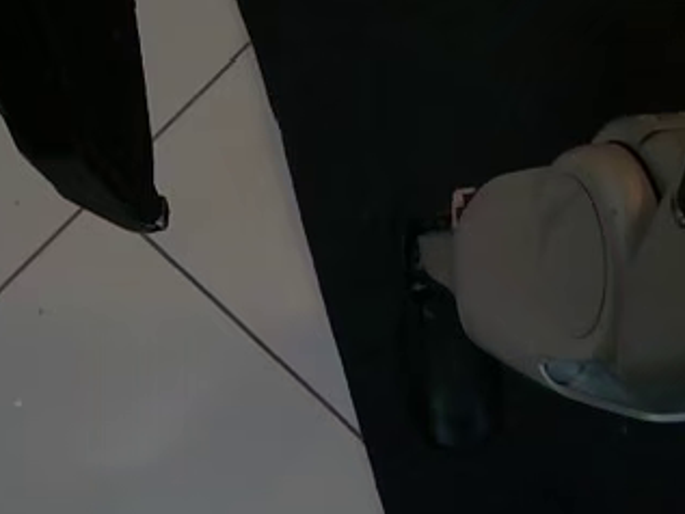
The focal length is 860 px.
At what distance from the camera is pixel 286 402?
0.619m

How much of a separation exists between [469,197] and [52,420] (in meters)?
0.355

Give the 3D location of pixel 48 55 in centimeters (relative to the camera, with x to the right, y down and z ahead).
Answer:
(-2.6, -1.8, 7.6)

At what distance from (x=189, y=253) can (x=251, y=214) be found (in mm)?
55

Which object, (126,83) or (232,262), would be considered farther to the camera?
(232,262)

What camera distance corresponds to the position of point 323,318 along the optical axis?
632 mm

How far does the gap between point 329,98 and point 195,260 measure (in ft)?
0.527

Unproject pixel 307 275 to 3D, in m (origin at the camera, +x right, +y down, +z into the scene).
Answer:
(-0.025, 0.014, 0.639)

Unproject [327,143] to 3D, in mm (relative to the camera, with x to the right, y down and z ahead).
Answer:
(-11, -85, 659)

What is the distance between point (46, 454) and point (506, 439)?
33.5 centimetres

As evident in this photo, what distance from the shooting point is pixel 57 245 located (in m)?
0.652

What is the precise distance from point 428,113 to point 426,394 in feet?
0.697

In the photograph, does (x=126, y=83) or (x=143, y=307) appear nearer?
(x=126, y=83)

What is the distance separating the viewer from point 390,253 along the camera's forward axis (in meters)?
0.638

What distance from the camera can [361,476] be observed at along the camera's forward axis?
609mm

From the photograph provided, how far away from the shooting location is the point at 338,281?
0.635 meters

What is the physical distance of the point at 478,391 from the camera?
0.614 metres

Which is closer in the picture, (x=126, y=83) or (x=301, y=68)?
(x=126, y=83)

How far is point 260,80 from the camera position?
67.5cm

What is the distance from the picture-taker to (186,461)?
61.4 cm

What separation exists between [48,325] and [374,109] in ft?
0.966
